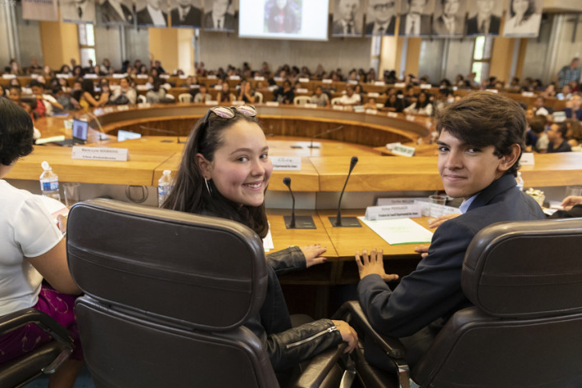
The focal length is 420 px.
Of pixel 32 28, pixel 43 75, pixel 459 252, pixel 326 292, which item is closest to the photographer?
pixel 459 252

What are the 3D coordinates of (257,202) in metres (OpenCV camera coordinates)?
(-0.10, 0.02, 1.29)

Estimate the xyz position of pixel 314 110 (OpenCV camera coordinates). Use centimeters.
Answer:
(47, -167, 854)

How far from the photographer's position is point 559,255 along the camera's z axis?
0.85 metres

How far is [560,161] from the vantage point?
2.84 meters

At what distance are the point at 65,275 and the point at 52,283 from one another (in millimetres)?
53

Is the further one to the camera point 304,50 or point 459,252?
point 304,50

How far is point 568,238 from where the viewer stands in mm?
845

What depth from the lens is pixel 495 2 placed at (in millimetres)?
10019

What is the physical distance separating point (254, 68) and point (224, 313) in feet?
50.7

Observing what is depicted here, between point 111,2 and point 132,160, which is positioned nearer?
point 132,160

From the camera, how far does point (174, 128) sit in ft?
25.9

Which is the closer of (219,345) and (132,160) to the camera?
(219,345)

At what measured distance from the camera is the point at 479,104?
1.19 m

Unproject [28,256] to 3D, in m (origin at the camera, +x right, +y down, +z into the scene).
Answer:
(-0.76, 0.18, 1.24)

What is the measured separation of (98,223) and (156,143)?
15.6 feet

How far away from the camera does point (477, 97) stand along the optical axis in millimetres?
1215

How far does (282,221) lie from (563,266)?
1.40 m

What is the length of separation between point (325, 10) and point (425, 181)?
1053cm

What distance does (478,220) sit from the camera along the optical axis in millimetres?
1087

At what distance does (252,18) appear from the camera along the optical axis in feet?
38.0

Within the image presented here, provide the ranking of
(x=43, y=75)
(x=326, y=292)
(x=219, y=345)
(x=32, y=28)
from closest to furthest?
1. (x=219, y=345)
2. (x=326, y=292)
3. (x=43, y=75)
4. (x=32, y=28)

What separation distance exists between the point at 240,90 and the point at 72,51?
319 inches
